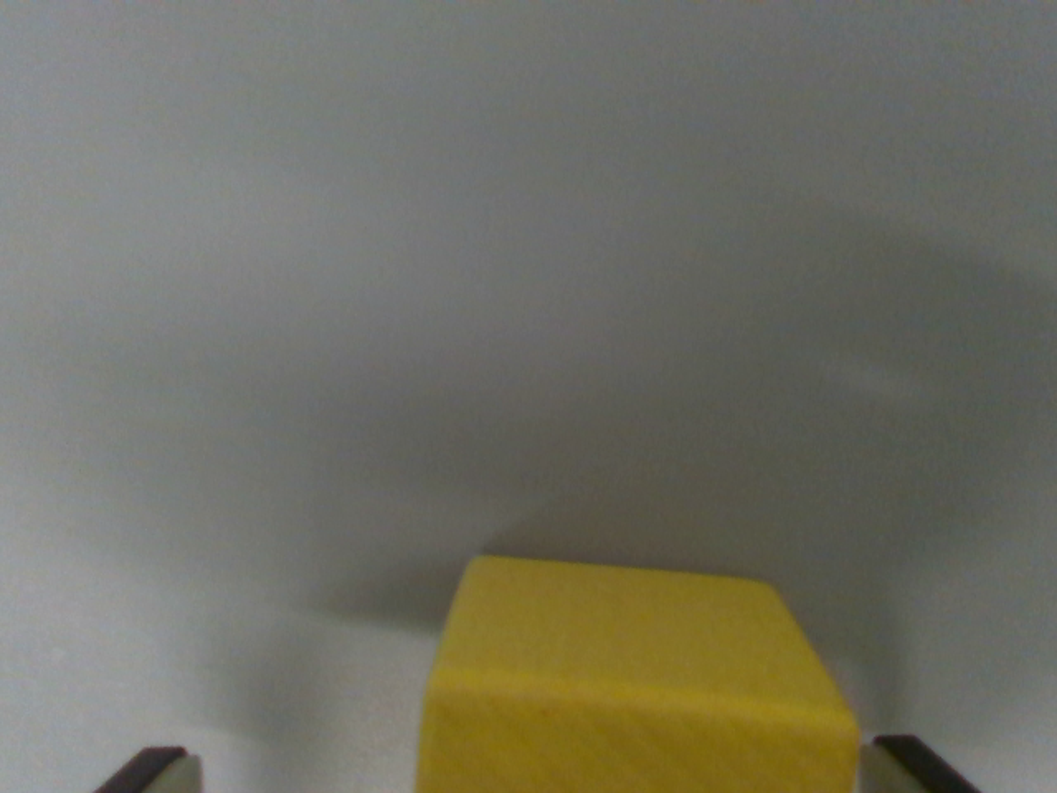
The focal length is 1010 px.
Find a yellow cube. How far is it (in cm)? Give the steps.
Pixel: (585, 678)
Edge pixels: (431, 674), (826, 674)
Size in the image = 826 - 431 = 395 px
Real size: about 4.2 cm
Distance = focal length * real size / size in the image = 1010 * 4.2 / 395 = 10.7 cm
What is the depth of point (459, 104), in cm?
13.1
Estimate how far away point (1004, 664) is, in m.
0.14
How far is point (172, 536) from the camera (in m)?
0.14
